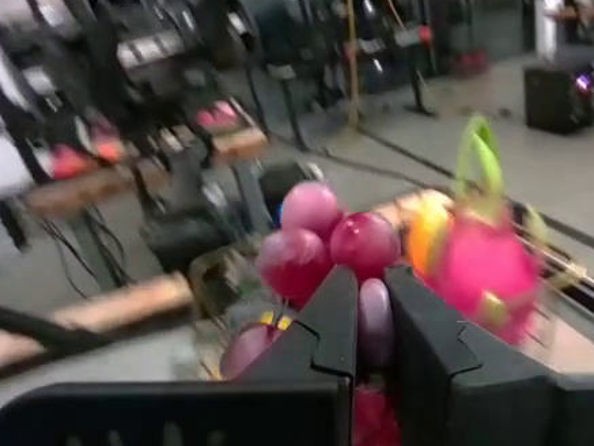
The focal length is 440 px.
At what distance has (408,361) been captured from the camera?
75 mm

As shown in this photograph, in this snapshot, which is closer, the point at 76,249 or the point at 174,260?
the point at 174,260

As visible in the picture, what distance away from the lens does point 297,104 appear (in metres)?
4.584

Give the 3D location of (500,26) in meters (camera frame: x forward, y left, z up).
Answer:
(4.635, -2.263, 2.180)

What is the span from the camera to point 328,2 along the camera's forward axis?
400.4 cm

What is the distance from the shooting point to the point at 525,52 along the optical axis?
475.8cm

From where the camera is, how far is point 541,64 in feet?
9.619

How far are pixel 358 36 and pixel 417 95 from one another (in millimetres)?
829

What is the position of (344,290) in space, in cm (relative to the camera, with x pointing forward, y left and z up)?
(8.9, -1.0, -1.3)

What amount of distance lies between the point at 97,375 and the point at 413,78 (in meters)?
4.332

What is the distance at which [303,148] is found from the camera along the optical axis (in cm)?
416.6

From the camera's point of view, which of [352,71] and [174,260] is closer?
[174,260]

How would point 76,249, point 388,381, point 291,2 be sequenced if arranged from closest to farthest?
point 388,381, point 76,249, point 291,2

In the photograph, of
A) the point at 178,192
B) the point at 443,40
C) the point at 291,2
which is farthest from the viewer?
the point at 443,40

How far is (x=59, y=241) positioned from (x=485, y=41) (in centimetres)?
473.6

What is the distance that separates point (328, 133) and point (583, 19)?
234.2 cm

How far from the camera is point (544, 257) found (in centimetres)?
30.7

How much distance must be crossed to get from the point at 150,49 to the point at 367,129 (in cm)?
398.5

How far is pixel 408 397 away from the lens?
7.7 centimetres

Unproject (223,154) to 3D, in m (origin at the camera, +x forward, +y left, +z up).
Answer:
(1.492, 0.240, 0.230)

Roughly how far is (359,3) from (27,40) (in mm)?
4279

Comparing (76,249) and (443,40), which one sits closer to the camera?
(76,249)

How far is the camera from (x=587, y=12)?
2678mm
